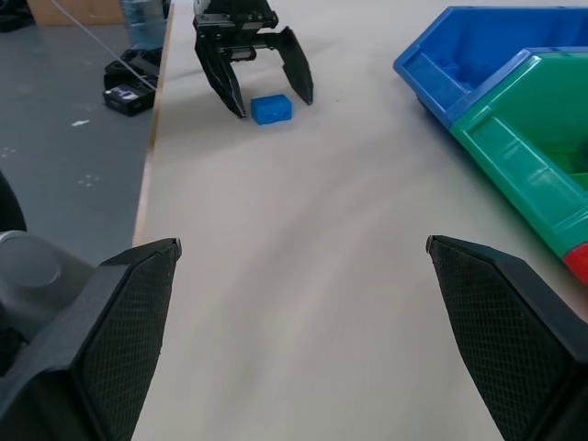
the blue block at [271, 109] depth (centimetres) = 29.7
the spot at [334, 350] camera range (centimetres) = 16.6
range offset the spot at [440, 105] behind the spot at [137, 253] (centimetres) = 19.5
